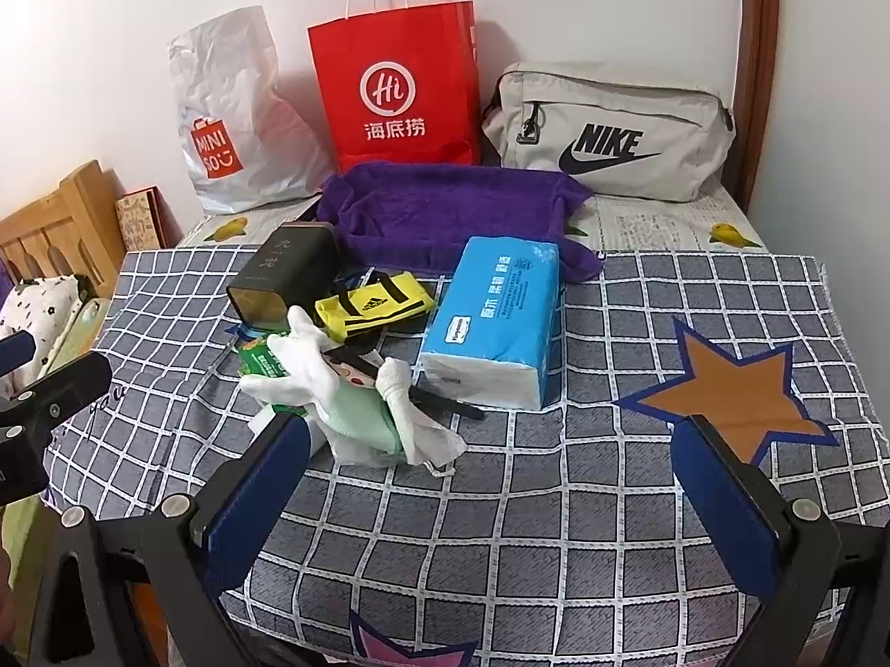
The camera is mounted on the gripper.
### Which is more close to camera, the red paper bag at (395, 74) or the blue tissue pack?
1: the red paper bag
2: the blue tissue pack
2

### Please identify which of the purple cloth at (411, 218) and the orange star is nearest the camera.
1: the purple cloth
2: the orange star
2

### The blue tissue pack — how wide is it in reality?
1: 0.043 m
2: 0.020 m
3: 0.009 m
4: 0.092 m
4

